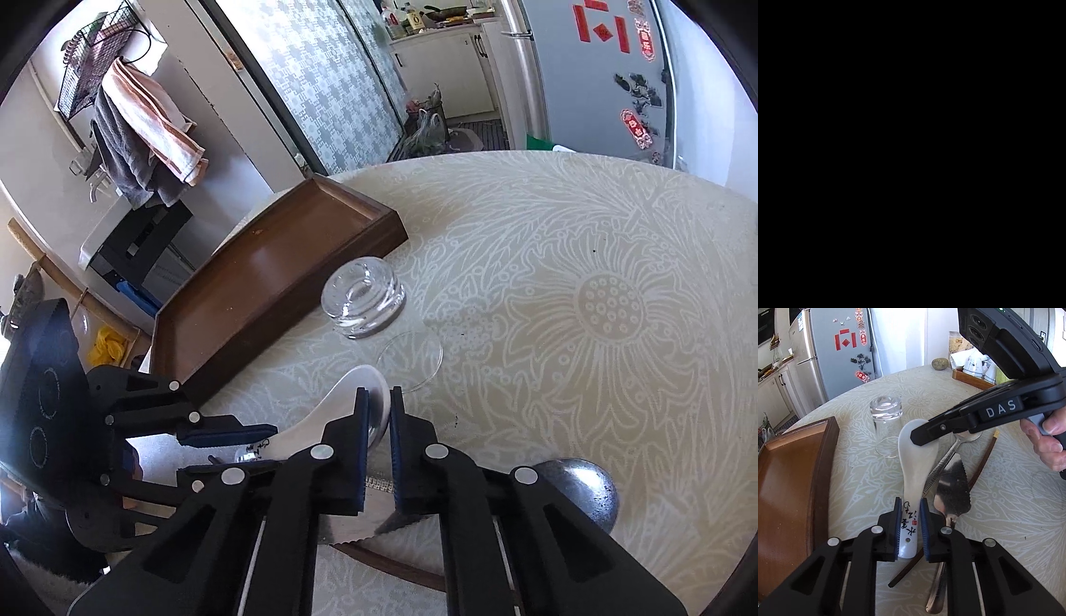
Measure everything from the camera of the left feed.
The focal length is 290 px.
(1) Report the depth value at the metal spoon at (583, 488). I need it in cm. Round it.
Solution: From where the picture was taken, the metal spoon at (583, 488) is about 8 centimetres away.
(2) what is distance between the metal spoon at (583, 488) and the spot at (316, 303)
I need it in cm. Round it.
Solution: distance from the metal spoon at (583, 488) to the spot at (316, 303) is roughly 20 centimetres
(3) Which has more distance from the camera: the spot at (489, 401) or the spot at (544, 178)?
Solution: As for the spot at (544, 178) and the spot at (489, 401), the farther away is the spot at (544, 178).
